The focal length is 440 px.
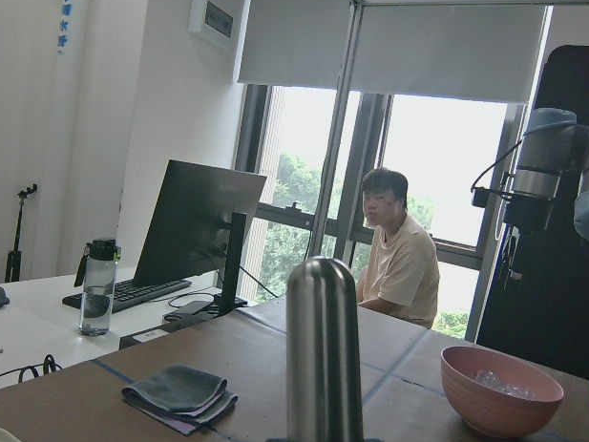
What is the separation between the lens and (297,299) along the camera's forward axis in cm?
13.9

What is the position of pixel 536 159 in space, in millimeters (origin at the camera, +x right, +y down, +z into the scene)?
(411, -104, 756)

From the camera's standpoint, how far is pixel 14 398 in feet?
1.953

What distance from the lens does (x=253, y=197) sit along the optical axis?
4.621 ft

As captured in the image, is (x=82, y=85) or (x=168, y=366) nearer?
(x=168, y=366)

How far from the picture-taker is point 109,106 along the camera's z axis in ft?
7.391

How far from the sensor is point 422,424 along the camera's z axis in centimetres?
72.2

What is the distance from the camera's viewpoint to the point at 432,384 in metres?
0.888

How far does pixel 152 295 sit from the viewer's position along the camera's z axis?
54.44 inches

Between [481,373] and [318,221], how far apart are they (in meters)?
0.696

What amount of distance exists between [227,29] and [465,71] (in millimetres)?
1370

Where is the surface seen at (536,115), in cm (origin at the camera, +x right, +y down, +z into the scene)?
(41.8, -18.3, 76.6)

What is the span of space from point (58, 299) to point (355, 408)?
131.3cm

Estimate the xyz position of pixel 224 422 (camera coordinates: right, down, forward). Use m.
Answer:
(-0.100, 0.288, 0.632)

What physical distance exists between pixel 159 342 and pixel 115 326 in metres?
0.338

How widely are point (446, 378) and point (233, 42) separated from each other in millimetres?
2485

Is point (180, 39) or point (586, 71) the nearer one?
point (586, 71)

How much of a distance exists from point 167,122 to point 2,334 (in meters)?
1.667

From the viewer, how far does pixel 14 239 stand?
2482 mm

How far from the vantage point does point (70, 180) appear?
2396 millimetres

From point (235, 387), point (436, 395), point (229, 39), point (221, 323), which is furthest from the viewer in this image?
point (229, 39)

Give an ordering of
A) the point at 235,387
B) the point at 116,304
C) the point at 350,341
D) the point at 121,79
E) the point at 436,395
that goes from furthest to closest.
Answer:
the point at 121,79 > the point at 116,304 > the point at 436,395 > the point at 235,387 > the point at 350,341

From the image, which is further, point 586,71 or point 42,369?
point 586,71
